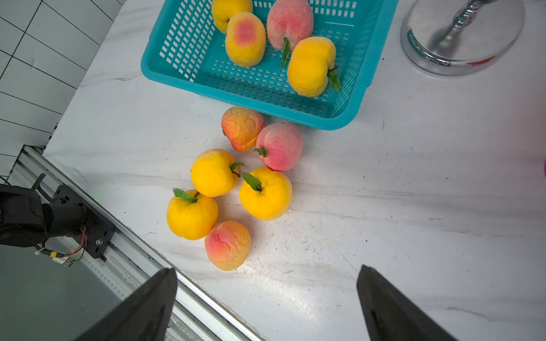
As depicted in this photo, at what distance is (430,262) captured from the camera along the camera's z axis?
264mm

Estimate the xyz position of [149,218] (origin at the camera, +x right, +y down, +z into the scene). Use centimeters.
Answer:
(-23.4, 9.1, 38.4)

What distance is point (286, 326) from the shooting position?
291 millimetres

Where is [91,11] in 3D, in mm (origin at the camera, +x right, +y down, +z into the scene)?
(-491, -417, 536)

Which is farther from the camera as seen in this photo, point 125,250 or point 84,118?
point 84,118

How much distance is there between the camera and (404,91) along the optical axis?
0.313 meters

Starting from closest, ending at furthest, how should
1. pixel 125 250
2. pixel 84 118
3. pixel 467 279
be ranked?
1. pixel 467 279
2. pixel 125 250
3. pixel 84 118

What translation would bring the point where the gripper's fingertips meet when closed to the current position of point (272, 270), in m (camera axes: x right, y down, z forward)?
(0.009, 0.101, 0.216)

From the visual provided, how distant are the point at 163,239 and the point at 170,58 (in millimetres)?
318

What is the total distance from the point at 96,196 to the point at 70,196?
58 mm

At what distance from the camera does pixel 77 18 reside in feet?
1.706

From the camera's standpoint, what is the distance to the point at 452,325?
0.808 feet

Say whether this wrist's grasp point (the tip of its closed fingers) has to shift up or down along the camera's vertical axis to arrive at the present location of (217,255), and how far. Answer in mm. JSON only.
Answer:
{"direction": "down", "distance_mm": 60}

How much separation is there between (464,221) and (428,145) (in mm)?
109

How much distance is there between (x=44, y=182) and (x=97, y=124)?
0.641 ft

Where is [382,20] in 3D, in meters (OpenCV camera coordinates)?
(0.142, -0.170, 0.232)

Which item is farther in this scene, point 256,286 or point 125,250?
point 125,250

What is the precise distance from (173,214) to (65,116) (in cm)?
48.7

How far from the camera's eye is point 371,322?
0.281 feet

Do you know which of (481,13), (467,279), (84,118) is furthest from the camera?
(84,118)

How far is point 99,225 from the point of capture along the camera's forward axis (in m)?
0.400

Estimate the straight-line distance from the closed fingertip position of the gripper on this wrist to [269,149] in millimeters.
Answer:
200

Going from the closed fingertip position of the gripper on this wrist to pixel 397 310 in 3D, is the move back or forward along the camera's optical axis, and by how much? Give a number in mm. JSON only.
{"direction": "back", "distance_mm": 27}

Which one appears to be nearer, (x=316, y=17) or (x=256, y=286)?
(x=256, y=286)

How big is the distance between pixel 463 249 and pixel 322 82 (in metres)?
0.292

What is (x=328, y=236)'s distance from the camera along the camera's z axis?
0.301 metres

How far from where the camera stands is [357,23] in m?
0.340
